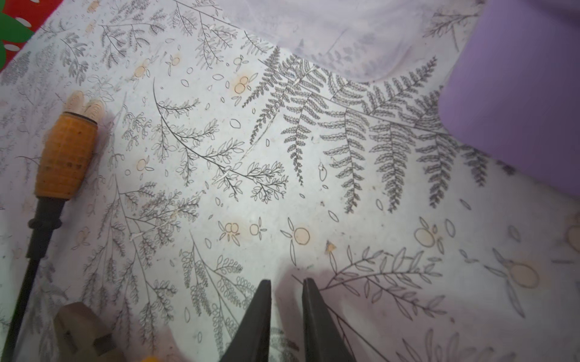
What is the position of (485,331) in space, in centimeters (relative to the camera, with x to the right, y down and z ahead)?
(7.6, 5.5, 7.7)

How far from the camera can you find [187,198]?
0.442ft

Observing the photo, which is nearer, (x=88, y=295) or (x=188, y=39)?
(x=88, y=295)

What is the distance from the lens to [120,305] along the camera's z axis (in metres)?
0.128

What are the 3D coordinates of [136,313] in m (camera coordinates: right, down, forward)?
(-0.091, 0.078, 0.123)

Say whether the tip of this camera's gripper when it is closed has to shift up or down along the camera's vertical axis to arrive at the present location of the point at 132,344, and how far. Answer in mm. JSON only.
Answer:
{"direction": "down", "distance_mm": 42}

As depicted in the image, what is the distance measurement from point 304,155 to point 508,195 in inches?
3.60

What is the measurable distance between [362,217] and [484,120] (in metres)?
0.058

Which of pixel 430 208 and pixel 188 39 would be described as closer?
pixel 430 208

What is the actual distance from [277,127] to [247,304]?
96 millimetres

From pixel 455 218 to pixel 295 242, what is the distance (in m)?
0.073

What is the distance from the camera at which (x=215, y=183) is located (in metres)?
0.132

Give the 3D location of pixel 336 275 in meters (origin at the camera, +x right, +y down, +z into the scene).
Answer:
(0.024, 0.045, 0.097)

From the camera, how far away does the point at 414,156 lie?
0.331 ft

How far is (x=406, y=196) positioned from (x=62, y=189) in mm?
238

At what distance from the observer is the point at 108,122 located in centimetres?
18.4

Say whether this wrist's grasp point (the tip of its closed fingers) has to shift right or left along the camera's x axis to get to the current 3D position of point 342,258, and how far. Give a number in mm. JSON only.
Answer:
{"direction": "right", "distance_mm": 28}

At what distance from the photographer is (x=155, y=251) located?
5.17 inches

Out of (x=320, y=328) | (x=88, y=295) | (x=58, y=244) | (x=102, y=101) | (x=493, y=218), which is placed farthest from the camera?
(x=102, y=101)

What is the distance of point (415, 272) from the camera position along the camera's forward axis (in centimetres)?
8.8

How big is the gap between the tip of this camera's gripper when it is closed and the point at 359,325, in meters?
0.035

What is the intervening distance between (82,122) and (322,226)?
204 mm

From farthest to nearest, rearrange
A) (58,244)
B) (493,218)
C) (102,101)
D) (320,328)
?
1. (102,101)
2. (58,244)
3. (493,218)
4. (320,328)

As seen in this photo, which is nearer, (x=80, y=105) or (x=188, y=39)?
(x=188, y=39)

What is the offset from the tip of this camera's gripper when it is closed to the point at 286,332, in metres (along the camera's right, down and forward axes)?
(0.001, 0.019, 0.003)

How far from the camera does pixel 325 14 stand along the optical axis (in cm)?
14.2

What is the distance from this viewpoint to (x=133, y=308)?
0.125 m
